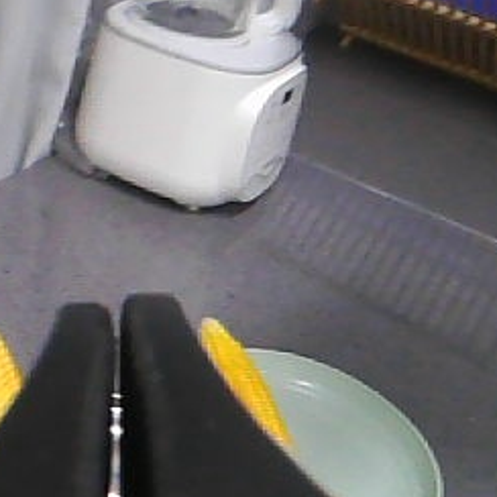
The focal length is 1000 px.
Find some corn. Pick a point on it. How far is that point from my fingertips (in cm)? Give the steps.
Where the fingertips would meet: at (111, 369), depth ≈ 12.0 cm
Corn: at (243, 371), depth ≈ 72.4 cm
Ahead = object depth - fingertip depth = 72.4 - 12.0 = 60.4 cm
Right of the fingertips ≈ 9.6 cm
Down from the fingertips ≈ 15.2 cm
Total distance = sqrt(ahead^2 + right^2 + down^2) = sqrt(60.4^2 + 9.6^2 + 15.2^2) = 63.0 cm
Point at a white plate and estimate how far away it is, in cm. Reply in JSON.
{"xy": [361, 447], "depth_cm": 74.4}
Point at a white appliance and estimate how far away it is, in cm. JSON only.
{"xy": [188, 111], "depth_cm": 98.8}
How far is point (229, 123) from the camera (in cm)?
98.0
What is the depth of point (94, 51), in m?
1.034
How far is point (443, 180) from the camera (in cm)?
124.4
